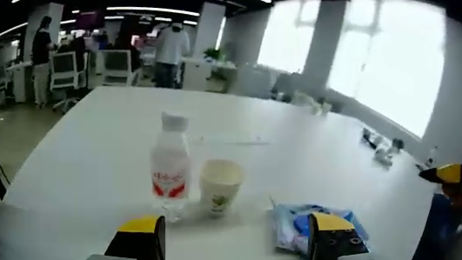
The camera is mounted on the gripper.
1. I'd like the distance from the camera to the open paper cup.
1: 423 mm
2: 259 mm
2
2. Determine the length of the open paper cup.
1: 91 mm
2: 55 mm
1
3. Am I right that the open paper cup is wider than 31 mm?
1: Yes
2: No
1
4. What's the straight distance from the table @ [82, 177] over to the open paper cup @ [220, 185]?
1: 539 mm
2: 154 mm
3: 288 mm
3
